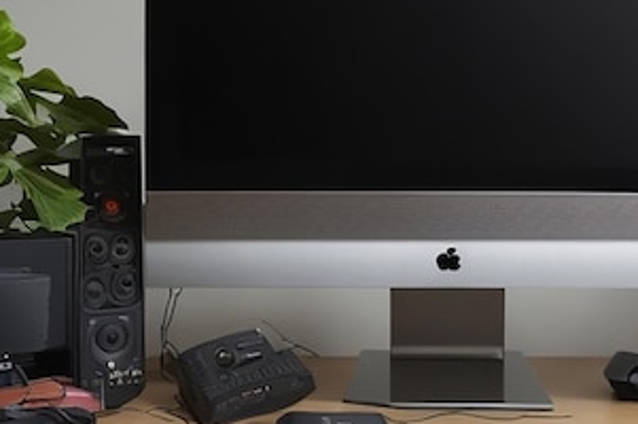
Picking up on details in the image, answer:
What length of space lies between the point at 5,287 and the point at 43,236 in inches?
3.8

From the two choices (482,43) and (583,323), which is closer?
(482,43)

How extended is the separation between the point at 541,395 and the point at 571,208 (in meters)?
0.24

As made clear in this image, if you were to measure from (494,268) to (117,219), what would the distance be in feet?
1.55

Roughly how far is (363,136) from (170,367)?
1.31ft

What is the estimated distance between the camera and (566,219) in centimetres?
159

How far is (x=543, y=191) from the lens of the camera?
1591mm

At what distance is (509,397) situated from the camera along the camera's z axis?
1.60 m

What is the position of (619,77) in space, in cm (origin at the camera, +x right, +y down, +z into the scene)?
(37, -17, 159)

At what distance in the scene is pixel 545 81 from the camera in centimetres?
159

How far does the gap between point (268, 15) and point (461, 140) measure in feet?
0.92

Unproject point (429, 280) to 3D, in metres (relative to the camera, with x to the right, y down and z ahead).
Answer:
(0.13, 0.08, 1.58)

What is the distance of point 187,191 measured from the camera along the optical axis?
1.60 m

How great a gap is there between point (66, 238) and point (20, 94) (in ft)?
0.59

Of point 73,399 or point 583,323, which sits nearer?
point 73,399

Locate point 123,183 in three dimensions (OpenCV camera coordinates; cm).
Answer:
(-24, -4, 165)

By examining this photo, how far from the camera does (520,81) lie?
160cm

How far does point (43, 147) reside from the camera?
1671 millimetres

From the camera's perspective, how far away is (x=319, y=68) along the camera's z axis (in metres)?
1.60

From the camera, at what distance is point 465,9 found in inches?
62.8

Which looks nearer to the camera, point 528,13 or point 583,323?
point 528,13
